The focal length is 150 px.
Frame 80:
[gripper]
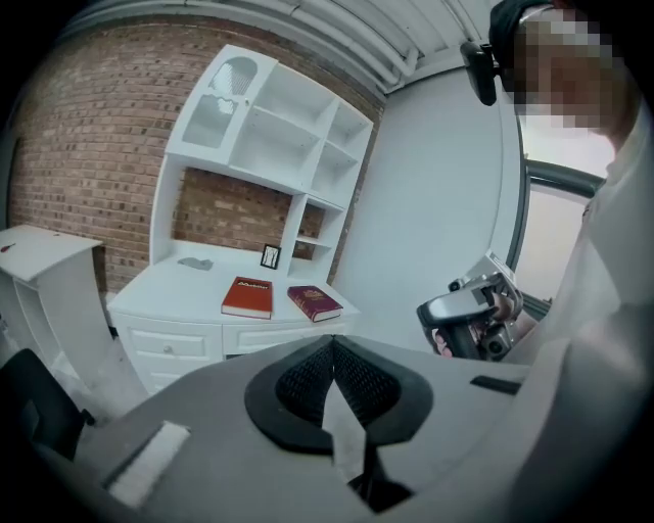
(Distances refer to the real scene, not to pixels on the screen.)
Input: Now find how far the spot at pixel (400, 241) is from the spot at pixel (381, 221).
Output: Approximately 0.236 metres
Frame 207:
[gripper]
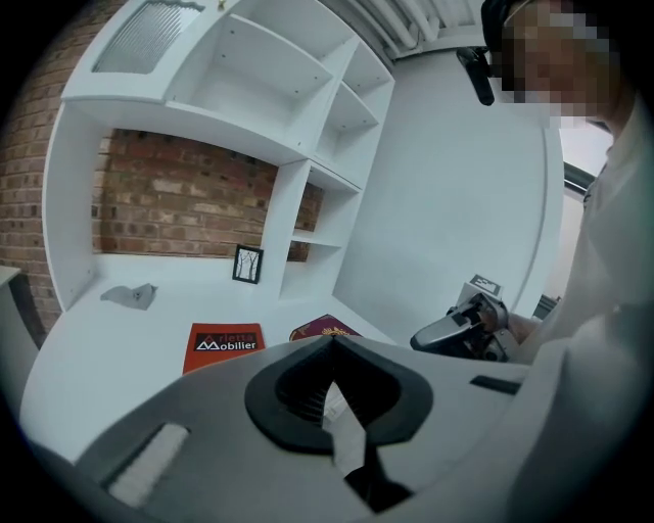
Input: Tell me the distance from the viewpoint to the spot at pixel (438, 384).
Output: Approximately 0.046 metres
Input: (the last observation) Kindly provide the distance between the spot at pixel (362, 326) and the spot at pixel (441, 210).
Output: Approximately 0.644 metres
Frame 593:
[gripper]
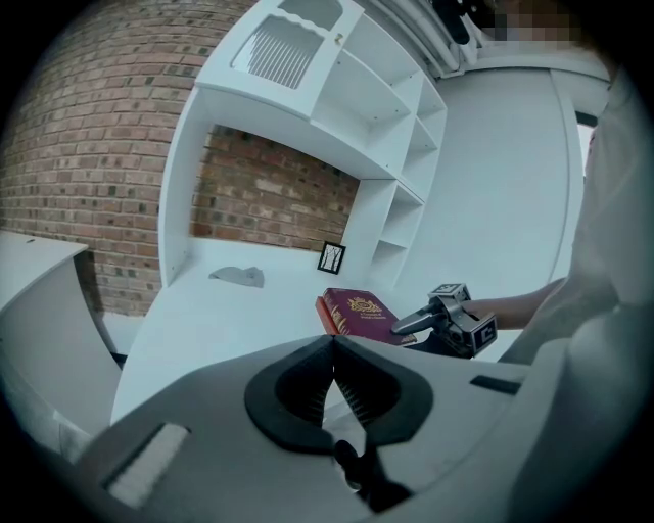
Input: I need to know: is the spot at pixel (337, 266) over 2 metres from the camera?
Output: No
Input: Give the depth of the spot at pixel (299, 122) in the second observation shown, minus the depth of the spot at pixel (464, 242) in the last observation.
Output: -0.315 metres
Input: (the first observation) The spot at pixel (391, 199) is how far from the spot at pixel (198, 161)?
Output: Approximately 1.177 metres
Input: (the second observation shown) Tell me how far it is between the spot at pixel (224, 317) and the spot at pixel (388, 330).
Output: Approximately 0.819 metres
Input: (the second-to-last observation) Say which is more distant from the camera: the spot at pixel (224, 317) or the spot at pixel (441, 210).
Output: The spot at pixel (441, 210)
